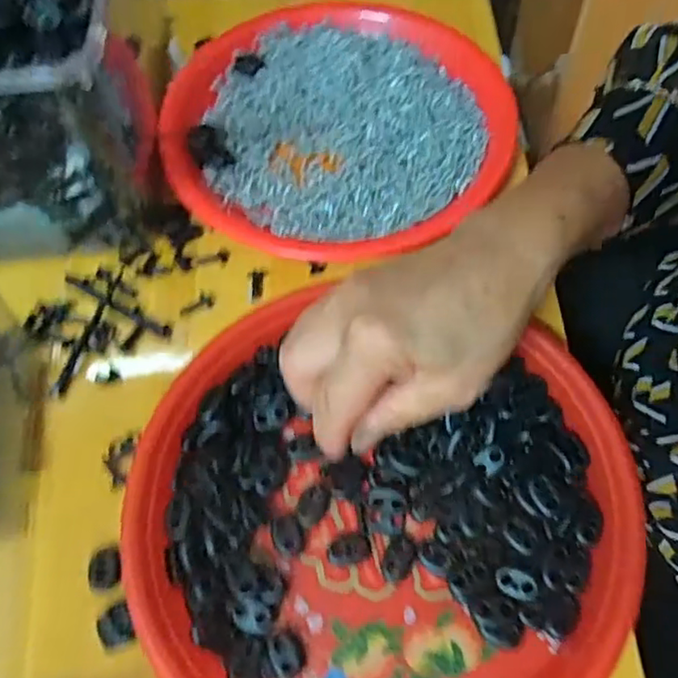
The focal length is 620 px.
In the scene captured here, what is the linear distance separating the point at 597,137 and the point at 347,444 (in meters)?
0.184

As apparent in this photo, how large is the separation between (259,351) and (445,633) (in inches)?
6.62

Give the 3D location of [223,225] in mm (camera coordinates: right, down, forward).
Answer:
(-69, -68, 377)

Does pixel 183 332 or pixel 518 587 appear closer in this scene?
pixel 518 587

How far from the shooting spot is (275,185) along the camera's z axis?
40.7cm

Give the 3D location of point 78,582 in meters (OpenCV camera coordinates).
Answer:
(-0.129, 0.121, 0.313)

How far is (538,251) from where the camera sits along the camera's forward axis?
10.00 inches

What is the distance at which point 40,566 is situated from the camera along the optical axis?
315mm

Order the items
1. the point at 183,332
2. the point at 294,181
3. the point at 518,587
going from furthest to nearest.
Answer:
the point at 294,181 > the point at 183,332 > the point at 518,587

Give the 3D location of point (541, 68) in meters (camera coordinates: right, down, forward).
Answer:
(0.348, -0.463, 1.047)

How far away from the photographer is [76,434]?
1.128ft

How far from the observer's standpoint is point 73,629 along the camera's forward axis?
0.993 ft

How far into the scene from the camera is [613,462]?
0.291 meters

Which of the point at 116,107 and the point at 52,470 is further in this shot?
the point at 116,107

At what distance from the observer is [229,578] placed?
0.287m

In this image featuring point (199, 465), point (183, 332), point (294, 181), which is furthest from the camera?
point (294, 181)

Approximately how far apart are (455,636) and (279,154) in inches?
12.25

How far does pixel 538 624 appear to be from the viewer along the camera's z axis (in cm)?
27.6

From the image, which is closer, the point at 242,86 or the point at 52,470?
the point at 52,470

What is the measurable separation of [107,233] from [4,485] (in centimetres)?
16.2

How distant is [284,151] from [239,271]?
95mm

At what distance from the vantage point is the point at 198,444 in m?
0.316

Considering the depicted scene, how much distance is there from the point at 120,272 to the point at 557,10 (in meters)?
0.895
